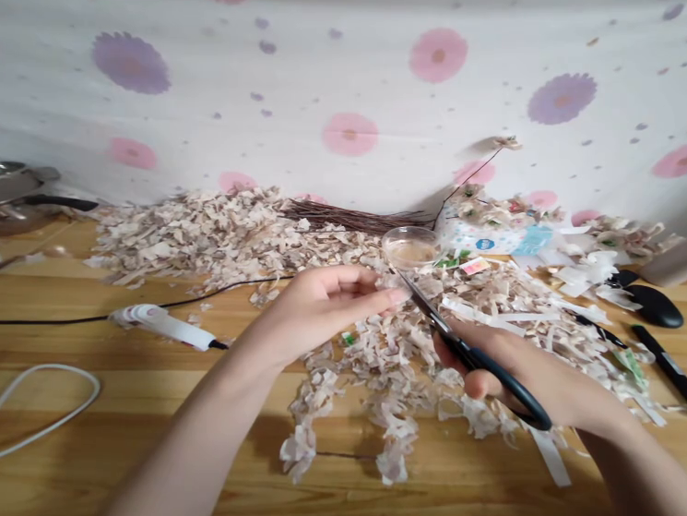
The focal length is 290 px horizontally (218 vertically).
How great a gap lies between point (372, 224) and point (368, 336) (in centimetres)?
28.0

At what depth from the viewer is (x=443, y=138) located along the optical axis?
445 mm

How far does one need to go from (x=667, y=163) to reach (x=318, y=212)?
655 mm

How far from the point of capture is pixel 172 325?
0.386m

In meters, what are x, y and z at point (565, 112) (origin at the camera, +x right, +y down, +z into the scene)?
(0.346, -0.298, 0.383)

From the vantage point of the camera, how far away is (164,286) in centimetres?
49.5

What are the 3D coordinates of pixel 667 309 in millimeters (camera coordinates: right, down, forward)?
(532, 114, 444)

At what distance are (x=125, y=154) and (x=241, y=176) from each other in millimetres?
194

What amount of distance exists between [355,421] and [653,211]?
781mm

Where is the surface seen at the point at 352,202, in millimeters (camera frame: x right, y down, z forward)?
(21, -153, 594)

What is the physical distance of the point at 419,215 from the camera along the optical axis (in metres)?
0.607

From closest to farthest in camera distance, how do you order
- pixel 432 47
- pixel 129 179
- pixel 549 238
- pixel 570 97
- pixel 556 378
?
pixel 556 378 < pixel 432 47 < pixel 570 97 < pixel 549 238 < pixel 129 179

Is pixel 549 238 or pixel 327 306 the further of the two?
pixel 549 238

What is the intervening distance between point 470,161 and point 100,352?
2.145 ft

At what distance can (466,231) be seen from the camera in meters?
0.500

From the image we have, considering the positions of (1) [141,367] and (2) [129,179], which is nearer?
(1) [141,367]

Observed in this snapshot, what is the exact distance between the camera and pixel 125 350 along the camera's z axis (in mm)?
418

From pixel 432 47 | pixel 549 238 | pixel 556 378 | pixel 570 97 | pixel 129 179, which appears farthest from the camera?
pixel 129 179

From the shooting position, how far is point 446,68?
1.133ft

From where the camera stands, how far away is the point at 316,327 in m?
0.188

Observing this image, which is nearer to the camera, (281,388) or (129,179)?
(281,388)

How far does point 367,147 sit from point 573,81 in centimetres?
32.2

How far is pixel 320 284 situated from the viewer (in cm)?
21.4
